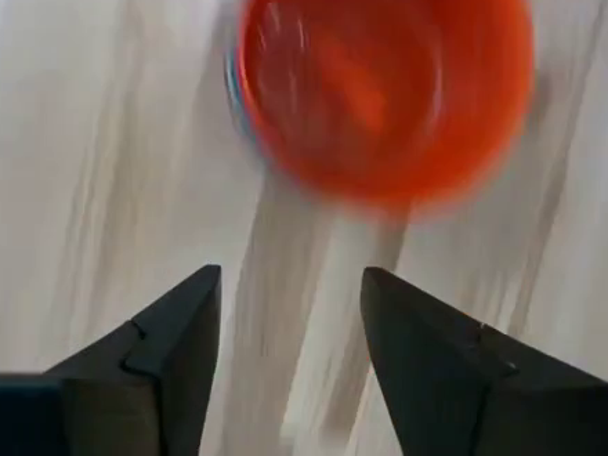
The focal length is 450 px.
Is the orange bowl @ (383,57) rightward of where the gripper currently is? (Y/N)

Y

Still short of the orange bowl after the jaws advance 10 in straight ahead? (Y/N)

N

